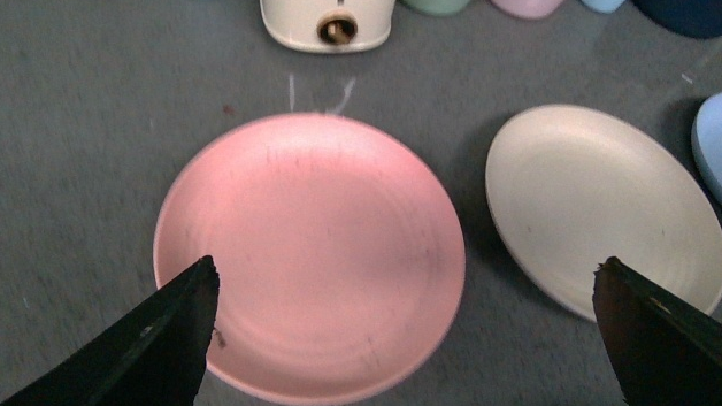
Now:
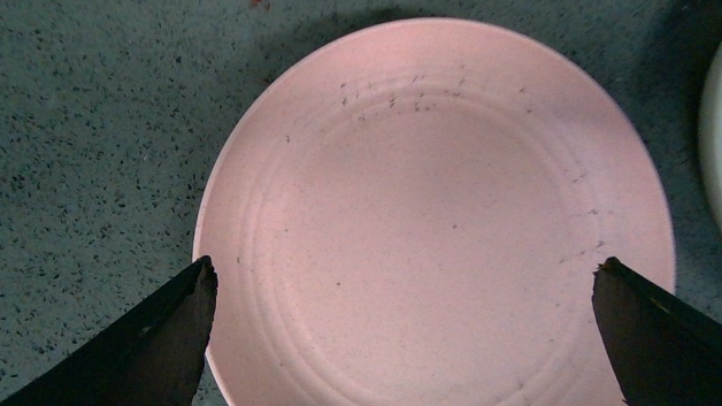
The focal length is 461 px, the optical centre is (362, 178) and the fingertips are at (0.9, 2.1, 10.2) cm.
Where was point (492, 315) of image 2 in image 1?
[352, 292]
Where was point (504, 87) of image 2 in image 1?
[365, 159]
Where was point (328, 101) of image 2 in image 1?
[257, 157]
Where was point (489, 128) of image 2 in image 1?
[356, 181]
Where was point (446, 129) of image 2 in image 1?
[330, 180]
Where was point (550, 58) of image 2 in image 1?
[392, 144]
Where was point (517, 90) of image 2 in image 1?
[373, 161]
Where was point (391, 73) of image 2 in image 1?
[297, 144]
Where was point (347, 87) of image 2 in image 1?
[270, 150]
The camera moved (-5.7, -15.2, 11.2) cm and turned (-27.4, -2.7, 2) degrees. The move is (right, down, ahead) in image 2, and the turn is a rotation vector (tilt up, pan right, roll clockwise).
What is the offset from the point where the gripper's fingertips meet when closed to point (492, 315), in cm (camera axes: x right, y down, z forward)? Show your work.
Match in image 1: (352, 292)
Lens distortion: small
Corrected for the turn = (352, 292) rotated by (27.4, 2.7, -2) degrees = (374, 67)
Parallax in y = 67 - 315 = -248 px
Pixels from centre = 67 - 178 = -111 px
Depth = (focal length * move down - pixels from centre * move ahead) / parallax = (461 * (-15.2) - (-111) * 11.2) / (-248) = (-7007.2 - (-1243.2)) / (-248) = -5764 / (-248) = 23.2 cm
Right of the camera = (x - centre x) * depth / focal length = (492 - 362) * 23.2 / 461 = 6.5 cm
Down from the camera = (y - centre y) * depth / focal length = (315 - 178) * 23.2 / 461 = 6.9 cm
From the fingertips = (right, down, depth) - fingertips = (6.5, 6.9, 23.2) - (0.9, 2.1, 10.2) = (5.6, 4.8, 13.0) cm
Between the fingers? no
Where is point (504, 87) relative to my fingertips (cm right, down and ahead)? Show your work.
Match in image 1: (365, 159)
Lens distortion: small
Corrected for the turn = (365, 159) rotated by (27.4, 2.7, -2) degrees = (384, -86)
Parallax in y = -86 - 87 = -173 px
Pixels from centre = -86 - 178 = -264 px
Depth = (focal length * move down - pixels from centre * move ahead) / parallax = (461 * (-15.2) - (-264) * 11.2) / (-173) = (-7007.2 - (-2956.8)) / (-173) = -4050.4 / (-173) = 23.4 cm
Right of the camera = (x - centre x) * depth / focal length = (504 - 362) * 23.4 / 461 = 7.2 cm
Down from the camera = (y - centre y) * depth / focal length = (87 - 178) * 23.4 / 461 = -4.6 cm
From the fingertips = (right, down, depth) - fingertips = (7.2, -4.6, 23.4) - (0.9, 2.1, 10.2) = (6.3, -6.7, 13.2) cm
Between the fingers? no
